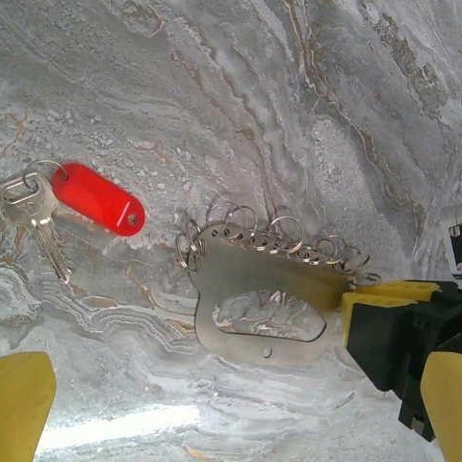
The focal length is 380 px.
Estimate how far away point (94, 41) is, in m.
0.18
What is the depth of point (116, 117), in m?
0.19
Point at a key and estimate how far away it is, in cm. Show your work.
Pixel: (22, 207)
Endpoints: (15, 178), (63, 282)
Size in pixels = √((63 - 15)² + (282 - 178)²) = 115 px
True size ≈ 5.3 cm
Distance from the camera = focal length × true size / size in pixels = 380 × 5.3 / 115 = 17.5 cm
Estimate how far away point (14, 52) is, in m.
0.17
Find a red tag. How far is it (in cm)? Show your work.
Pixel: (90, 194)
Endpoints: (55, 173), (143, 224)
Size in pixels = √((143 - 55)² + (224 - 173)²) = 102 px
True size ≈ 4.9 cm
Distance from the camera = focal length × true size / size in pixels = 380 × 4.9 / 102 = 18.3 cm
